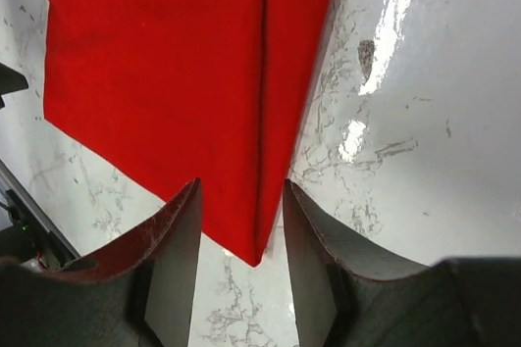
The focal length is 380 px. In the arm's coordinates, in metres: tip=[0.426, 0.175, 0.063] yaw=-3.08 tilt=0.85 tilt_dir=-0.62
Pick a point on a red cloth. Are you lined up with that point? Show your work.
Red cloth: at (187, 8)
Going straight down, the gripper lands at: (312, 152)
Offset right in the image ≈ -0.070 m
Offset up in the image ≈ 0.064 m
Image right, in the arm's axes = (cos(yaw), sin(yaw)) = (cos(-3.08), sin(-3.08)) = (-0.998, -0.062)
Image up, in the arm's axes = (-sin(yaw), cos(yaw)) = (0.062, -0.998)
Move = offset right × image right + offset up × image up = -0.070 × (-0.998, -0.062) + 0.064 × (0.062, -0.998) = (0.074, -0.060) m
New position = tip + move = (0.426, 0.175) + (0.074, -0.060) = (0.500, 0.115) m
Distance to move = √(0.074² + (-0.060)²) = 0.095 m
Lined up (within 0.02 m)? 0.095 ≥ 0.02, so no
